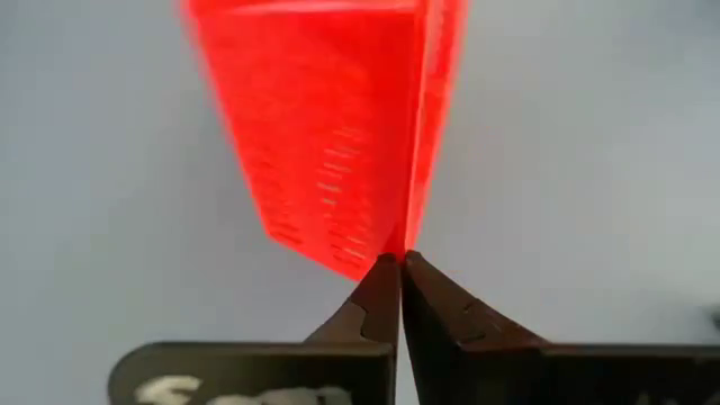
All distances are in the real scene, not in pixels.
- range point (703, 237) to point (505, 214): 158 millimetres
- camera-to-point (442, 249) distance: 214 millimetres
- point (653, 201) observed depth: 249 millimetres
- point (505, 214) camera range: 225 millimetres
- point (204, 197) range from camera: 188 millimetres
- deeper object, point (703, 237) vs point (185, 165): Point (703, 237)
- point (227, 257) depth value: 188 millimetres
